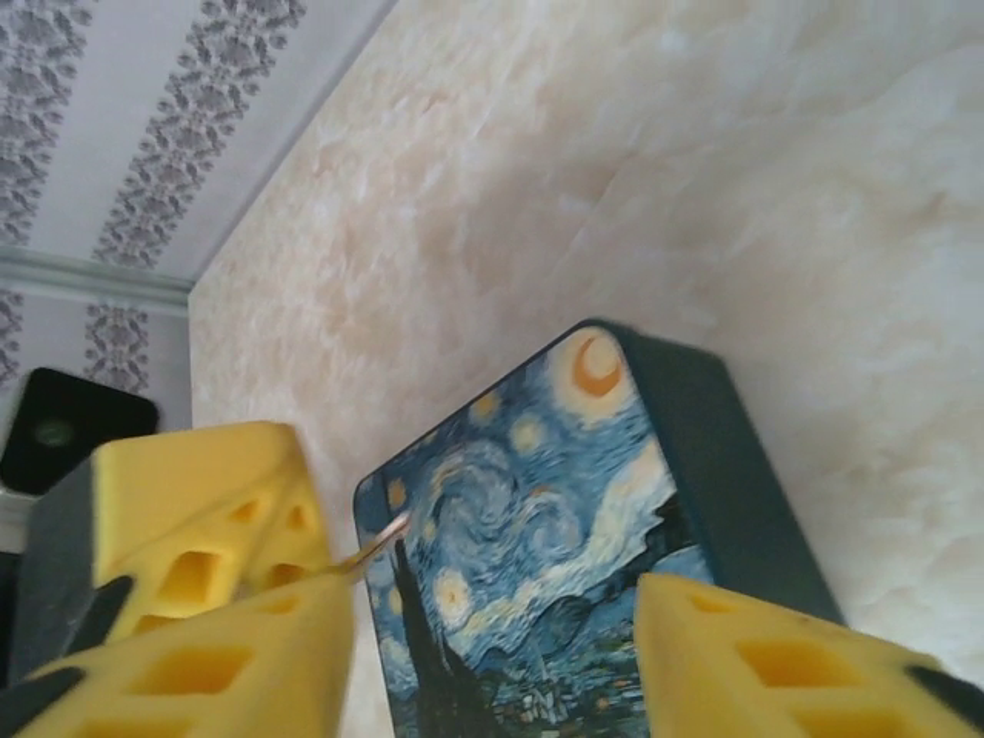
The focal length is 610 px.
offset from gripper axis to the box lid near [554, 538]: 2.1 centimetres to the right / 6.7 centimetres down.
